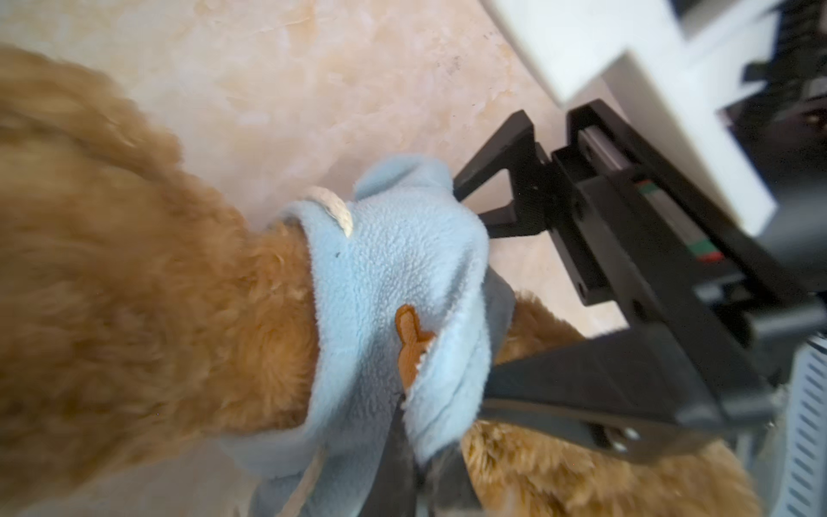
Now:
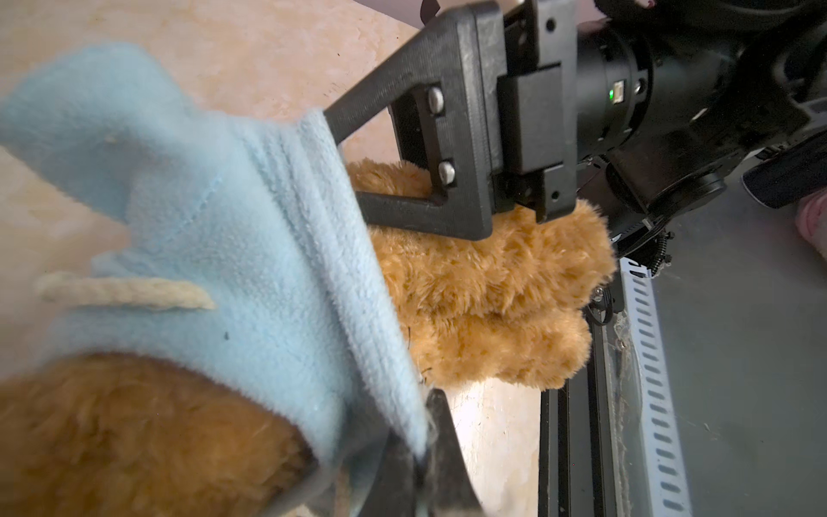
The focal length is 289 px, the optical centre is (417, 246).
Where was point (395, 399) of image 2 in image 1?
moved
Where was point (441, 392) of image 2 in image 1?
moved
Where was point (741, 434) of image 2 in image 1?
out of view
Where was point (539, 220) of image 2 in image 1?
moved
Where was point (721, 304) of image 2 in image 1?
out of view
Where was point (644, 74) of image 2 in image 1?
out of view
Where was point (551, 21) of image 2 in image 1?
moved
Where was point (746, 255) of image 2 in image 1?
out of view
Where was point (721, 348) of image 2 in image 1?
out of view
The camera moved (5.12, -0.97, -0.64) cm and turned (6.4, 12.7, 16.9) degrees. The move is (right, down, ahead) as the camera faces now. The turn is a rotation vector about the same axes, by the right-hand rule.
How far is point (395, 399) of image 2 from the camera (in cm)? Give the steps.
In image 1: it moved, so can't triangulate
Estimated depth ≈ 7.7 cm
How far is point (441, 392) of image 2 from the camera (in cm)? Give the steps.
In image 1: it moved, so can't triangulate
Estimated depth ≈ 9.2 cm
